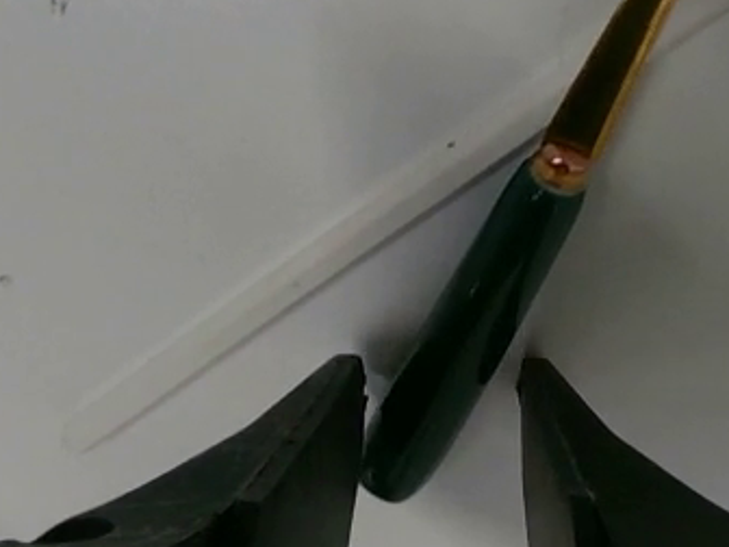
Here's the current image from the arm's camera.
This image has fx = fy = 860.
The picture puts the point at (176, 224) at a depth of 145 mm.
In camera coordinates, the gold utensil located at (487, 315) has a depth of 130 mm.
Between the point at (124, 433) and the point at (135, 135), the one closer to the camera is the point at (135, 135).
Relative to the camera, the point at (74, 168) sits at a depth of 144 mm.
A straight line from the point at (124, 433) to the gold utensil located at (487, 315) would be 95 mm long.
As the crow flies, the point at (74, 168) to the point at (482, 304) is 69 mm.
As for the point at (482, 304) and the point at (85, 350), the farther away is the point at (85, 350).
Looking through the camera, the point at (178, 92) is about 128 mm away.
